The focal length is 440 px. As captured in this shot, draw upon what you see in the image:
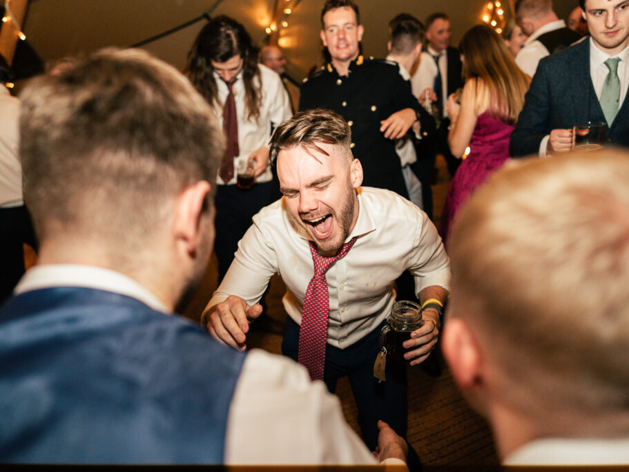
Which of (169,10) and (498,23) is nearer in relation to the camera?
(169,10)

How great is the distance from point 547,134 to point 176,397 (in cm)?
238

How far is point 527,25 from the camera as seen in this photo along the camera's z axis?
3.58 meters

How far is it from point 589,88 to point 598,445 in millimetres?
2180

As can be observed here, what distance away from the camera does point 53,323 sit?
0.60 m

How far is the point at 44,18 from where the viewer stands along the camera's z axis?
5.26 meters

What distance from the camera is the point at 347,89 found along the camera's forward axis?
2.91 m

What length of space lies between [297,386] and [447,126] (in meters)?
4.57

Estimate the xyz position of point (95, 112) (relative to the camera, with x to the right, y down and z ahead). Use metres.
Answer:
(-0.34, -0.19, 0.68)

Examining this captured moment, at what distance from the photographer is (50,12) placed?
5.23 metres

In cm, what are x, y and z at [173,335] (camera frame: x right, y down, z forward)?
(-20, 14, 63)

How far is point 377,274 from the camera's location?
183 cm

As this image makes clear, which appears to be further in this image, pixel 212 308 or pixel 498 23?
pixel 498 23

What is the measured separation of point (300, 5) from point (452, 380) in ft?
19.4

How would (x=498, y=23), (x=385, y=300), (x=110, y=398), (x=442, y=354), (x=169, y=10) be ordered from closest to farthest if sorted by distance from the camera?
(x=110, y=398), (x=385, y=300), (x=442, y=354), (x=169, y=10), (x=498, y=23)

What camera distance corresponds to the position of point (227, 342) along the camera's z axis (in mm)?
1456

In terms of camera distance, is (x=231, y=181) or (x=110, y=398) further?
(x=231, y=181)

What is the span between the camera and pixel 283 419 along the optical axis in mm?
601

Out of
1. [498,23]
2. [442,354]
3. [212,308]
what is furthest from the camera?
[498,23]

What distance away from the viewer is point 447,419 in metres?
2.37

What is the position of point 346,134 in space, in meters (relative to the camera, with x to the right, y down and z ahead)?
(0.13, -0.42, 1.82)

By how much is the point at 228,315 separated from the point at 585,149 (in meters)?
1.63

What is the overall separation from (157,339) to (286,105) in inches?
109
